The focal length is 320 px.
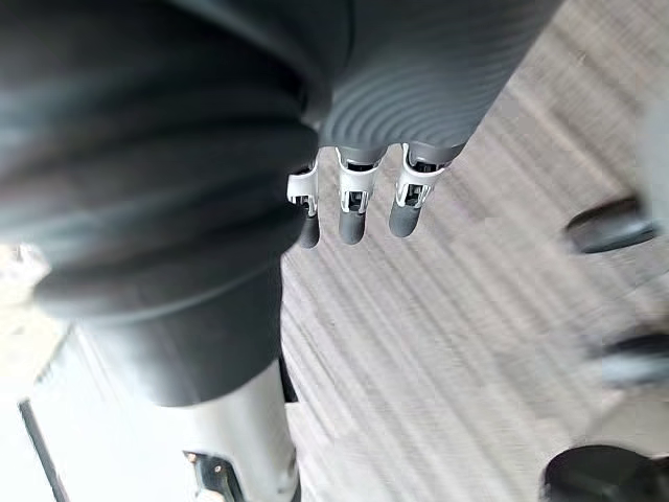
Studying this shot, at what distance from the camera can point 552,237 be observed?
51.3 cm

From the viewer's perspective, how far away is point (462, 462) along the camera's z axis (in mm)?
619

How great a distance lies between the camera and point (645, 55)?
426mm

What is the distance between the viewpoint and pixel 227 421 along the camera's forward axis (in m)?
0.064

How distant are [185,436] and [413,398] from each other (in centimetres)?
67.0

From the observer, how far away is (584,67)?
463 mm

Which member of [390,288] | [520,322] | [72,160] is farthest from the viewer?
[390,288]

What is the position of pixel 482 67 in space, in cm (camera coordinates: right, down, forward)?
(3.7, -4.7, 7.5)

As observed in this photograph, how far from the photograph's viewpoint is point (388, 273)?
0.648 meters

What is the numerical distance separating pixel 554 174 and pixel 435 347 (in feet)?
1.181

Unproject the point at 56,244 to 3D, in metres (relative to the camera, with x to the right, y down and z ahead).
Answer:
(-0.042, -0.003, 0.049)

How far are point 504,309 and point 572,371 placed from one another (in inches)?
5.50

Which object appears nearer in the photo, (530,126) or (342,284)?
(530,126)

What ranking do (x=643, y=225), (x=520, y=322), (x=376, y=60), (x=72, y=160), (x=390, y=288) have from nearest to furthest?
(x=72, y=160) → (x=376, y=60) → (x=643, y=225) → (x=520, y=322) → (x=390, y=288)

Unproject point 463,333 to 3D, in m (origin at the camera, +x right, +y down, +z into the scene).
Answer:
(0.256, 0.128, 0.590)

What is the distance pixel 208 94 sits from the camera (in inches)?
1.78

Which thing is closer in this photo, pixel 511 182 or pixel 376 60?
pixel 376 60

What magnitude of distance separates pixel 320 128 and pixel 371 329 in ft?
2.095

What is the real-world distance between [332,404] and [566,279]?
543mm

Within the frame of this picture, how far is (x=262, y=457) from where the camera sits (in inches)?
2.73

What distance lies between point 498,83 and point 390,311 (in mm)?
596

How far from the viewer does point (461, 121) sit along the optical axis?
9.5 centimetres

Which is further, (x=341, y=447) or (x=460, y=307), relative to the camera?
(x=341, y=447)
